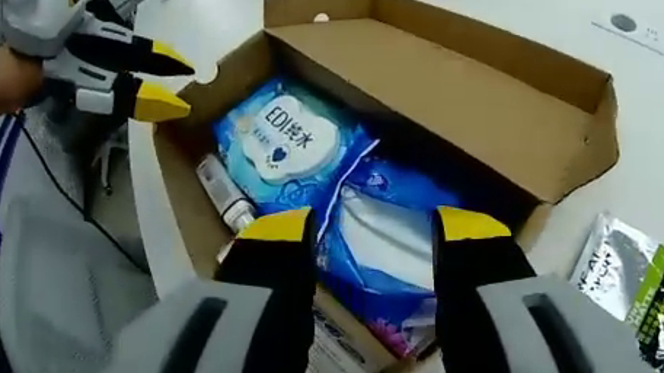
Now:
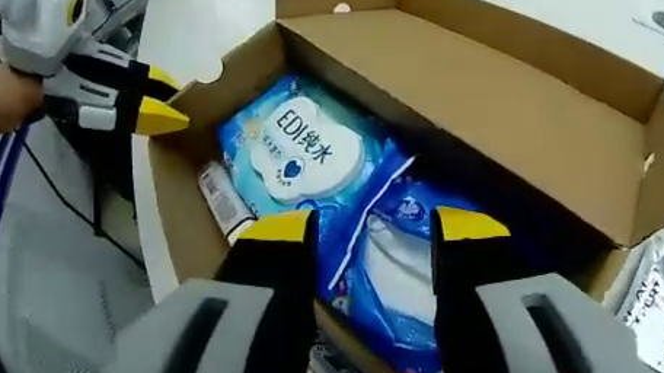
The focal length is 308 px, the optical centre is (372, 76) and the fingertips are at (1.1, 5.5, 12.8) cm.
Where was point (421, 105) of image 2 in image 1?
[387, 98]
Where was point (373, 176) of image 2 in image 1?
[346, 156]
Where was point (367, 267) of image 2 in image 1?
[342, 229]
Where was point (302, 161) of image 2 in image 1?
[287, 147]
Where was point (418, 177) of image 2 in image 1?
[383, 156]
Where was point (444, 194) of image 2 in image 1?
[404, 168]
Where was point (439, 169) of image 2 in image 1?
[399, 148]
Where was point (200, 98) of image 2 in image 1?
[197, 96]
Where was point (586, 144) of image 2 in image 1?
[526, 128]
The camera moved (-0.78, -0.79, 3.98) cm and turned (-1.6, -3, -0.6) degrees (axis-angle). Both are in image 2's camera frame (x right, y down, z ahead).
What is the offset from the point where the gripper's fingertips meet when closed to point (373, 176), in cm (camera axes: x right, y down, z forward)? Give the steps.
In image 1: (346, 156)
Lens distortion: small
Without the rotation = (346, 156) rotated by (1.6, 3, 0.6) degrees = (362, 146)
Parallax in y = 146 - 176 = -30 px
Pixels from centre = 146 - 76 = 70 px
Depth = (focal length * move down - pixels from centre * move ahead) / parallax = (308 * (-0.79) - 70 * 3.98) / (-30) = (-243.32 - 278.6) / (-30) = -521.92 / (-30) = 17.4 cm
Right of the camera ~ 0.1 cm
Down from the camera ~ 5.9 cm
Offset = (right, down, depth) - fingertips = (0.1, 5.9, 17.4) - (1.1, 5.5, 12.8) = (-1.0, 0.4, 4.6) cm
Would the fingertips close on that exact spot? no
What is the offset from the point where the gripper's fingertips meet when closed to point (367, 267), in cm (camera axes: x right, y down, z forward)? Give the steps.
In image 1: (342, 229)
Lens distortion: too large to triangulate
Depth by eye ~ 13.6 cm
Right of the camera ~ -0.2 cm
Down from the camera ~ 9.8 cm
Offset = (right, down, depth) - fingertips = (-0.2, 9.8, 13.6) - (1.1, 5.5, 12.8) = (-1.3, 4.3, 0.8) cm
Would the fingertips close on that exact spot? no
